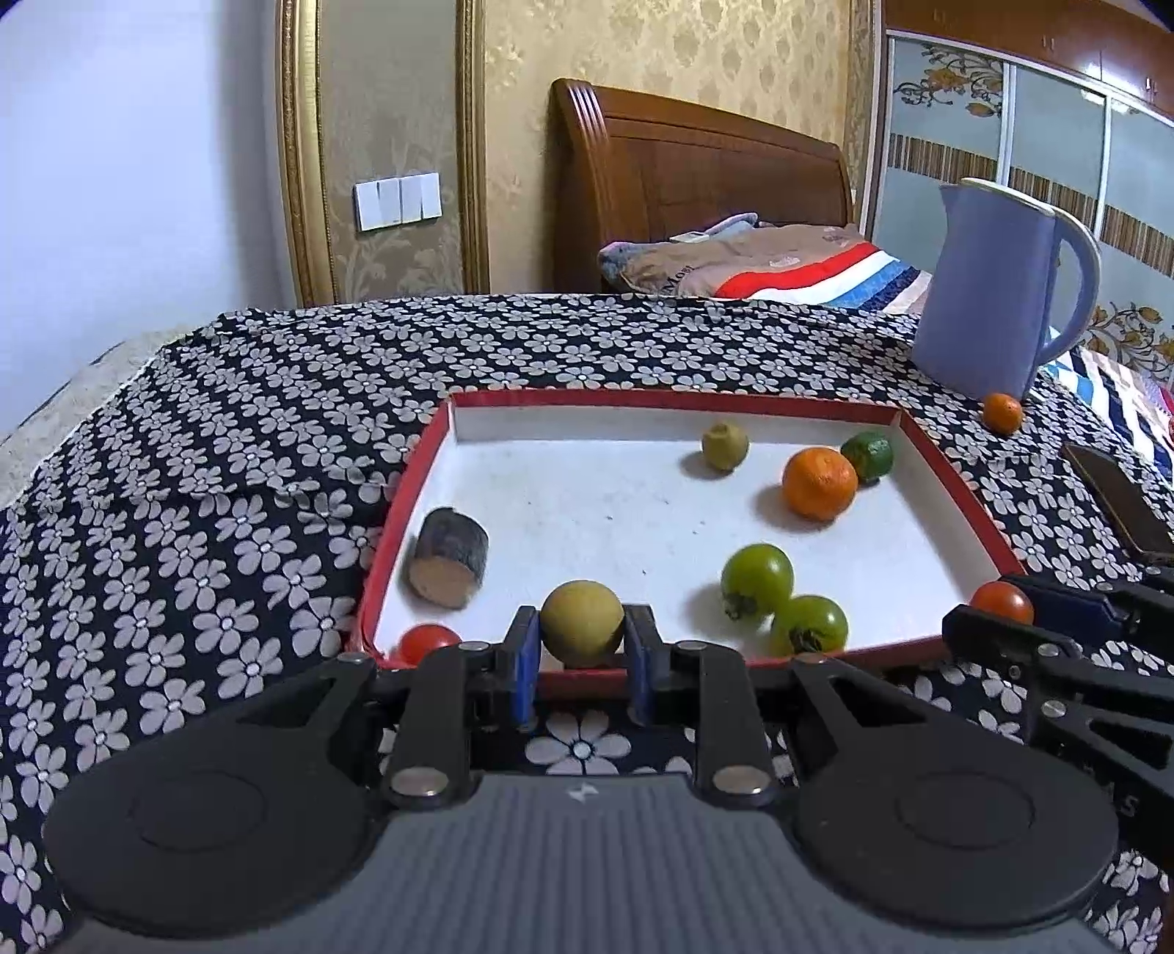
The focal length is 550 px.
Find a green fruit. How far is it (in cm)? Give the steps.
Location: (756, 577)
Endpoints: (756, 544), (758, 619)
Apparent size = sqrt((758 - 756)^2 + (619 - 544)^2) = 75 px
Physical size ≈ 3.4 cm
Depth = focal length * physical size / apparent size = 550 * 3.4 / 75 = 24.9 cm
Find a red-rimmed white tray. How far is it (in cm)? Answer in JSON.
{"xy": [580, 485], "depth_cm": 32.0}
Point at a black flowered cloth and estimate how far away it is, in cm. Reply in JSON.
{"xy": [185, 558], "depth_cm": 26.2}
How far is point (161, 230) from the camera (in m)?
0.642
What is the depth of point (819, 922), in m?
0.036
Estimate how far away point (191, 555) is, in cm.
26.4
